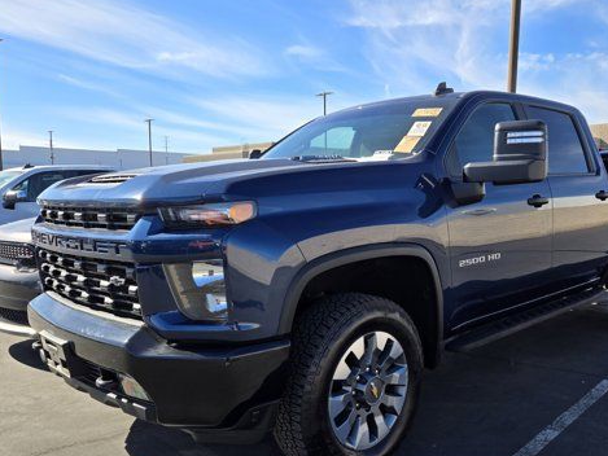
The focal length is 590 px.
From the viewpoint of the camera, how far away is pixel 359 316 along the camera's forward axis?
274 centimetres

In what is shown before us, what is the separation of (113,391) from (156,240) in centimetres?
74

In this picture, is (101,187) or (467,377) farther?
(467,377)

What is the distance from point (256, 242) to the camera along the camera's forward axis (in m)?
2.43

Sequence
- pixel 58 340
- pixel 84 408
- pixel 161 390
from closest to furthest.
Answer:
pixel 161 390 → pixel 58 340 → pixel 84 408

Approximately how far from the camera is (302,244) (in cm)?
255

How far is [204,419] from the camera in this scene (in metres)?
2.43

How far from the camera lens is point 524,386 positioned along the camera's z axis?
4074 millimetres

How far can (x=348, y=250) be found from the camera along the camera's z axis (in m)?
2.73

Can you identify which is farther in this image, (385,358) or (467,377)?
(467,377)

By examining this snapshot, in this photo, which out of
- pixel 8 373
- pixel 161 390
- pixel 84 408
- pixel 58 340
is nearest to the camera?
pixel 161 390

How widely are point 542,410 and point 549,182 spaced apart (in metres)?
1.57

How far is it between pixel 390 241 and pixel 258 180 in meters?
0.76

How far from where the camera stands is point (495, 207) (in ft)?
11.6

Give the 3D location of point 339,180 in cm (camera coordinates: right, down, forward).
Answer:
(17, -23, 283)

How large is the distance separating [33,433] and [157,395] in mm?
1712

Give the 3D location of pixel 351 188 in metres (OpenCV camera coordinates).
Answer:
(0.23, -0.19, 2.86)

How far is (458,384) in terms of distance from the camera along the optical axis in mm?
4193

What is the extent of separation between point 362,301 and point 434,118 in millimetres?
1347

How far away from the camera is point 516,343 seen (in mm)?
5161

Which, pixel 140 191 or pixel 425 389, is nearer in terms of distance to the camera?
pixel 140 191

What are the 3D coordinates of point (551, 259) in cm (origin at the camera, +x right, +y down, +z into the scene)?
(176, 22, 407)

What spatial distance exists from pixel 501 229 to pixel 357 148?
106 cm
